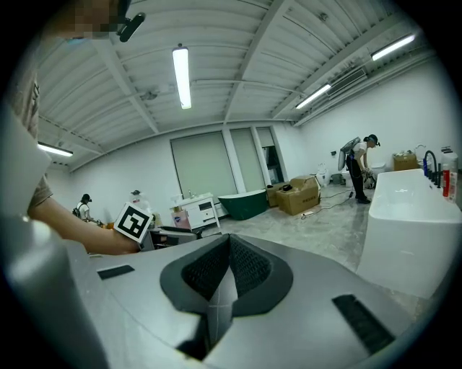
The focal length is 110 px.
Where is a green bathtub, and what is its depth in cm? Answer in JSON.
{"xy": [242, 207], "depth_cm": 247.0}
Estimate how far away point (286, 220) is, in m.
1.912
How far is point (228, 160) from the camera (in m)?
3.227
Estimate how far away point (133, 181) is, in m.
2.403
